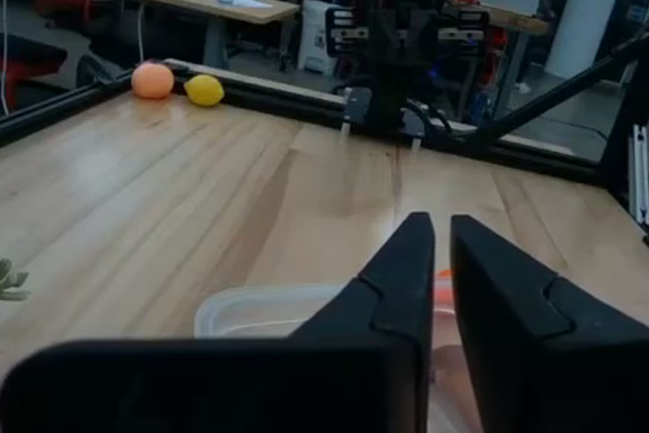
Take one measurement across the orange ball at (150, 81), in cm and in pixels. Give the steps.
Actual size ≈ 5.1 cm
Endpoints: (132, 81), (172, 81)
Size in pixels = 172 - 132 = 40 px
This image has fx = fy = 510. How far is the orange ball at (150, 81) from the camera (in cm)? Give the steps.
Distance from the camera = focal length · actual size / size in pixels = 510 · 5.1 / 40 = 65.0 cm
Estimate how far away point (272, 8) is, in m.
2.298
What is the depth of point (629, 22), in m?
5.080
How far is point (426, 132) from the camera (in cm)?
76.3
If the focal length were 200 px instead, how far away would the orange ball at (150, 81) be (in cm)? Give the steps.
Distance from the camera = focal length · actual size / size in pixels = 200 · 5.1 / 40 = 25.5 cm
